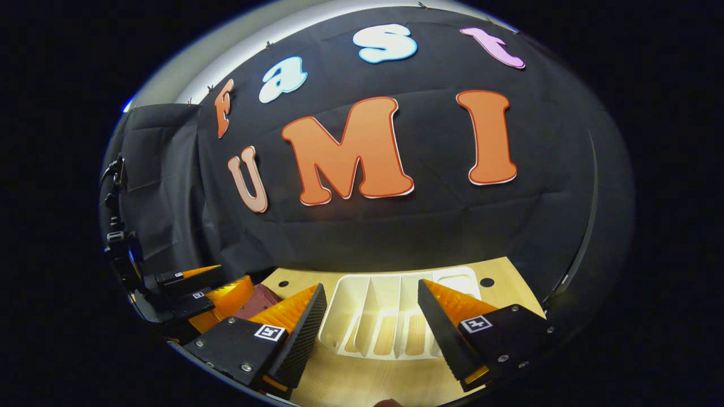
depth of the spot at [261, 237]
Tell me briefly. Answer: 75.8 cm or so.
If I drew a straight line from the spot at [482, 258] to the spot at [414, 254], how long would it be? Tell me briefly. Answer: Roughly 27.0 cm.
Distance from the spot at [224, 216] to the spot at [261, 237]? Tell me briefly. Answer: Best guess: 28.7 cm.
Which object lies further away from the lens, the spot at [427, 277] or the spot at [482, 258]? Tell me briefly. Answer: Looks like the spot at [482, 258].
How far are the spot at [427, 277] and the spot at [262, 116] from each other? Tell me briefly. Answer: 77.1 cm or so.
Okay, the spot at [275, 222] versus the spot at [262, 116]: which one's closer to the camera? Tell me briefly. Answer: Going with the spot at [262, 116].
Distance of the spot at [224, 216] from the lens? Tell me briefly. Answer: Its depth is about 77.6 cm.
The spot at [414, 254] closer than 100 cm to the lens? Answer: Yes.
